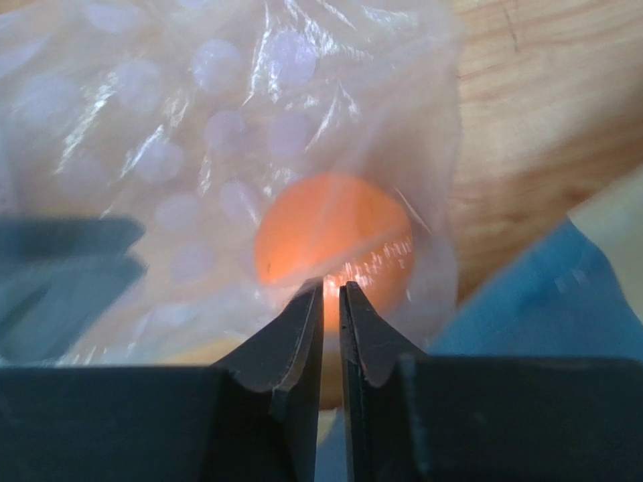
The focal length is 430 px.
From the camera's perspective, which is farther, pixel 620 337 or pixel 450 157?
pixel 450 157

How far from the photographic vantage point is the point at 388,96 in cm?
21.5

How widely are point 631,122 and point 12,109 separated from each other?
0.347 metres

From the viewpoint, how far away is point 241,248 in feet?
0.870

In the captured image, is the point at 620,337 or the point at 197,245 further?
the point at 197,245

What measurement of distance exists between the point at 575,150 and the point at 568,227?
0.203 feet

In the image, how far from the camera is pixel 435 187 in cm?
22.5

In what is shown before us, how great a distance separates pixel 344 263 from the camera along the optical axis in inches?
8.05

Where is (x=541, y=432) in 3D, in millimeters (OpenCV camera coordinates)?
(16, 14, 30)

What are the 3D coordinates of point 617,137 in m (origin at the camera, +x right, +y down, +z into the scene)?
(0.135, -0.047, 0.192)

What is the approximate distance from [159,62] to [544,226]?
0.227 meters

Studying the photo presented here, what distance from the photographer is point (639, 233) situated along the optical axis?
133 millimetres

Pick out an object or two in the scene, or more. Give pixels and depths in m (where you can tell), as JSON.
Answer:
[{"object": "bag film", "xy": [159, 151]}, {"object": "orange", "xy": [335, 241], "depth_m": 0.206}]

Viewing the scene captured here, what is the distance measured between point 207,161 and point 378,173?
0.103 m

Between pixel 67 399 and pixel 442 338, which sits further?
pixel 442 338

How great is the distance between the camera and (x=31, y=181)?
0.280 meters

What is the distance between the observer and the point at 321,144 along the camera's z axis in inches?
9.22

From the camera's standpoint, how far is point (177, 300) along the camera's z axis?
0.917 ft
